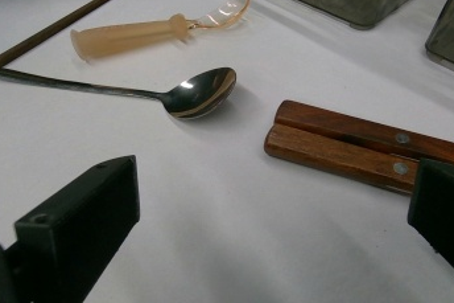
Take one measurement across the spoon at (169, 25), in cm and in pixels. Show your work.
True size ≈ 12.4 cm
Edge pixels: (74, 47), (245, 9)
Size in the image = √((245 - 74)² + (47 - 9)²) = 175 px
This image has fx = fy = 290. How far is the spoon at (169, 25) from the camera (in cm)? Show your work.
Distance from the camera = focal length × true size / size in the image = 290 × 12.4 / 175 = 20.5 cm
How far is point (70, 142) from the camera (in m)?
0.161
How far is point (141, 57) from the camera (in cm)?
20.2
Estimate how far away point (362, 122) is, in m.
0.138
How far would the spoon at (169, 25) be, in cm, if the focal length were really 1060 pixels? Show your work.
Distance from the camera = focal length × true size / size in the image = 1060 × 12.4 / 175 = 75.1 cm
